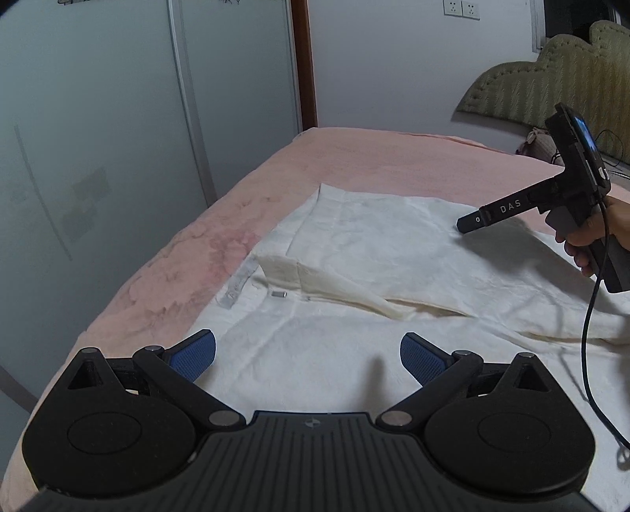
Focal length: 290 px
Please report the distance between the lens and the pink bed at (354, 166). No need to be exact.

around 45 centimetres

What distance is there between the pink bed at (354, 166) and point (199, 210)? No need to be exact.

around 57 centimetres

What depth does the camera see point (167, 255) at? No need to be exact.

around 32 centimetres

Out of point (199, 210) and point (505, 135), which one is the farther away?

point (505, 135)

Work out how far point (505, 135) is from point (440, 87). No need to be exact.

around 38 centimetres

